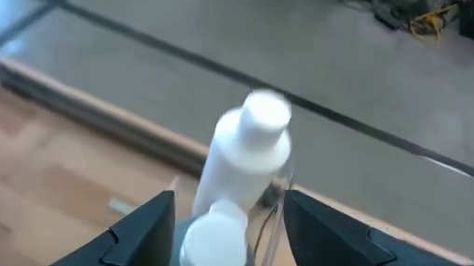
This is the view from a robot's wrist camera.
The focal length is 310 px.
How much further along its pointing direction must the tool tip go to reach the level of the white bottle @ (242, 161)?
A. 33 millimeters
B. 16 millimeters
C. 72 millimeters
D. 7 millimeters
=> C. 72 millimeters
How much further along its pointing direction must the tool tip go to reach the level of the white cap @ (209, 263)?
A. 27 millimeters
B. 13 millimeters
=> B. 13 millimeters
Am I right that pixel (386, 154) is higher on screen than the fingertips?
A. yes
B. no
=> A. yes
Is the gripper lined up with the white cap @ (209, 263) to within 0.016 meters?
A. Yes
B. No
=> B. No
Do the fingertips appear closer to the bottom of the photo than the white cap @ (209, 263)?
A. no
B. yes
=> A. no
